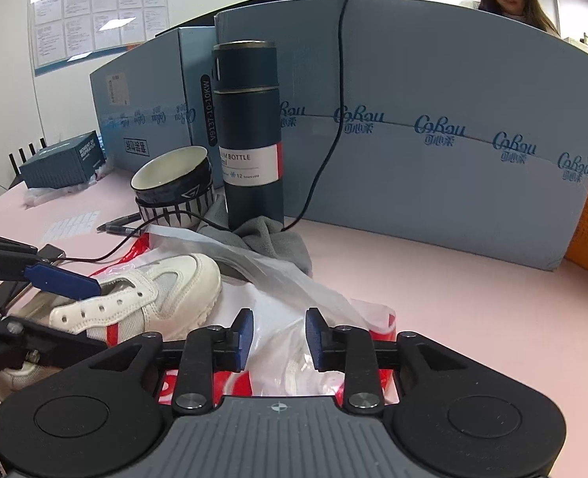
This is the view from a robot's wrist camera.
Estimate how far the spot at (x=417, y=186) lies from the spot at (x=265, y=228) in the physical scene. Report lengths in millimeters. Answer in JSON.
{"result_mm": 178}
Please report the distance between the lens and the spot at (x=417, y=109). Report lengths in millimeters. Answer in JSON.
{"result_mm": 263}
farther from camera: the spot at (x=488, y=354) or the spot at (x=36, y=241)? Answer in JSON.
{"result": "spot at (x=36, y=241)"}
